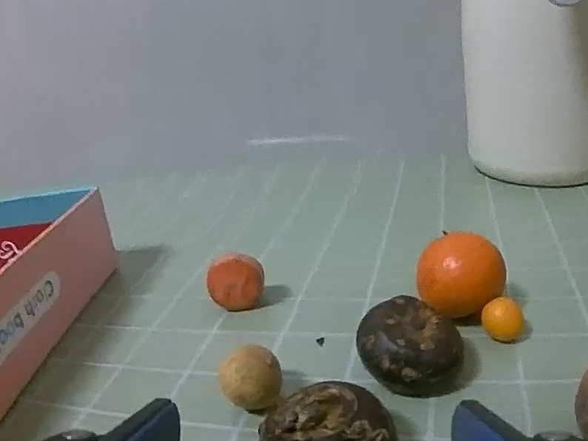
The real-world distance between the reddish fruit near <235, 280> and the white jug near <539, 39> is approximately 27.6 cm.
Edge to edge, the reddish fruit near <235, 280> spans 3.1 cm.
Along the camera's viewing axis, the reddish fruit near <235, 280> is 28.3 cm out.
For the white jug near <539, 39> versus the dark wrinkled fruit near <329, 438>, the deeper object is the white jug.
